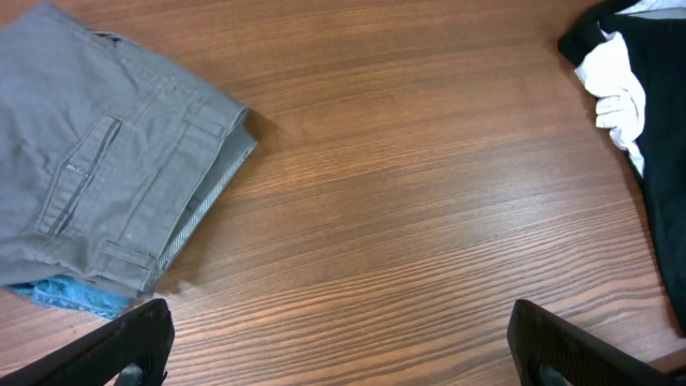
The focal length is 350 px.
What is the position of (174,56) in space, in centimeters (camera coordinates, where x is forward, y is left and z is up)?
(45.3, 22.2, 18.1)

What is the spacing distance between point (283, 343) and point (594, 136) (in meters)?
0.529

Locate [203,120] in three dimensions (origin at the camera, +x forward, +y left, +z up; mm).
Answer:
(360, 146, 76)

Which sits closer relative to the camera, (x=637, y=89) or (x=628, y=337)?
(x=628, y=337)

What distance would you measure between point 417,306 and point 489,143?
9.73 inches

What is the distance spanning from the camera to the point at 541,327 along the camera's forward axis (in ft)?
0.263

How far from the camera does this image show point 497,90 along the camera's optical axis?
20.13 inches

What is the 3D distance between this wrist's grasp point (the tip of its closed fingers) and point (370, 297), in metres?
0.338

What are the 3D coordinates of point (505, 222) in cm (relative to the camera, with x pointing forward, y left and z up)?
(46.6, -21.7, -3.8)

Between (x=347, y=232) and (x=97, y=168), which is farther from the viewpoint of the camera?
(x=347, y=232)

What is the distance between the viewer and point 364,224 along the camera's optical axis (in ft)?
1.438

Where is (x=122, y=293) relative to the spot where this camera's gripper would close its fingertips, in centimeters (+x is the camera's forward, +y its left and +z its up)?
(23.0, 20.8, -6.0)

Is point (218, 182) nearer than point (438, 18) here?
Yes

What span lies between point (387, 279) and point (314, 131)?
0.210 m

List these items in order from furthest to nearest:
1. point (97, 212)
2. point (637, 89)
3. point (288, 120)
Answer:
1. point (637, 89)
2. point (288, 120)
3. point (97, 212)

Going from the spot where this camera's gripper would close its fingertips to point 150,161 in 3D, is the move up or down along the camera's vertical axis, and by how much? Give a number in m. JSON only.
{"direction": "up", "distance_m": 0.067}

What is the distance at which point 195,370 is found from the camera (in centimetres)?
37.6

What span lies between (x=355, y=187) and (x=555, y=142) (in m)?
0.309

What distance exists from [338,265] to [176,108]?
25.0 centimetres

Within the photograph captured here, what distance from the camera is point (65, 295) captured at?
1.087 feet

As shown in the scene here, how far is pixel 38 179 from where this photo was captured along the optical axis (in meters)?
0.325

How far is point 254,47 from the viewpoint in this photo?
1.548ft

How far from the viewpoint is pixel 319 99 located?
18.44 inches

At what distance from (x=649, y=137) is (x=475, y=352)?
16.38 inches

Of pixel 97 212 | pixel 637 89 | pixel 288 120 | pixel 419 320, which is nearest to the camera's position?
pixel 97 212

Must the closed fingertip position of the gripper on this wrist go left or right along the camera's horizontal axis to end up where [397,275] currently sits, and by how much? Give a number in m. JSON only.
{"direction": "right", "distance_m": 0.067}

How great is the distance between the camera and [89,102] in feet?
1.119
